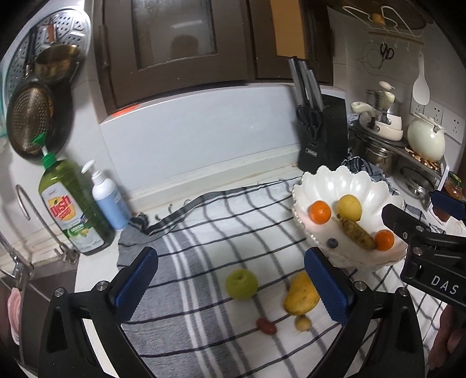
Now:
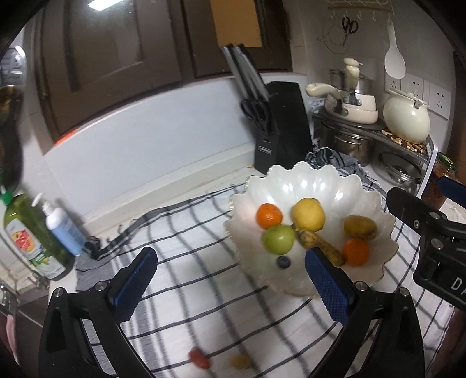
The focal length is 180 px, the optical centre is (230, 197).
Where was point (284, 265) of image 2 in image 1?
[333, 245]
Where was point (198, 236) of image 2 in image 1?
[256, 218]
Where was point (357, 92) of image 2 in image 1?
[388, 112]
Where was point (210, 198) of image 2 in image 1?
[264, 188]
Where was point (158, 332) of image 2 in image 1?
[221, 304]
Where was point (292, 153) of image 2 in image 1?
[333, 158]
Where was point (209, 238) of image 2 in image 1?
[267, 221]
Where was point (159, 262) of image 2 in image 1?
[218, 239]
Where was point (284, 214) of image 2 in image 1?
[329, 206]
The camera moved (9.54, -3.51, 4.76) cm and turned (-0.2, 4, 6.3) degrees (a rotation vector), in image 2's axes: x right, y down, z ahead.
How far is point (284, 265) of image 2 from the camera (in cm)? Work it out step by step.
Match in image 1: (333, 245)
Lens distortion: too large to triangulate
Estimated depth ≈ 24.4 cm
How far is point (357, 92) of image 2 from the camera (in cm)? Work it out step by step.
Match in image 1: (388, 112)
Lens distortion: too large to triangulate
Estimated depth ≈ 32.6 cm
